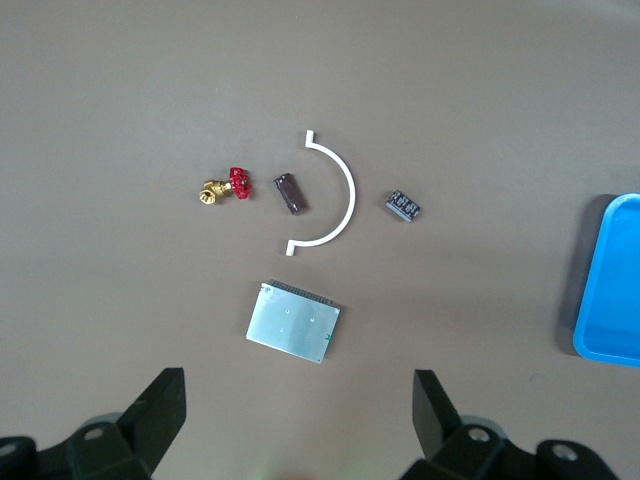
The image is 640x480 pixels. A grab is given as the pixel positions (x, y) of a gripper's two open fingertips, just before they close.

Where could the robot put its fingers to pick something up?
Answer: [[232, 157], [252, 208]]

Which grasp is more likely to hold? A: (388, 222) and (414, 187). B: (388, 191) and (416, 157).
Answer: A

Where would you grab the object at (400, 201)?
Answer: [[391, 218], [411, 193]]

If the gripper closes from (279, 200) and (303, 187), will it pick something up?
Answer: Yes

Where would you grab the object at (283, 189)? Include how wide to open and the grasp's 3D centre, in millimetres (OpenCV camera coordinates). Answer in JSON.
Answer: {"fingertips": [[279, 200], [303, 186]], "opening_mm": 45, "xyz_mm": [-51, -81, 624]}

